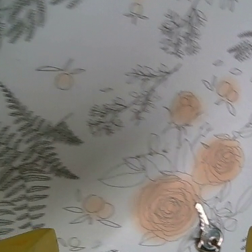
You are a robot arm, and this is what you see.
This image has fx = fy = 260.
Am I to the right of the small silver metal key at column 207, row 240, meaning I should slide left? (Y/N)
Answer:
N.
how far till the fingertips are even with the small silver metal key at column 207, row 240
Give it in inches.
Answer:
About 2 in.
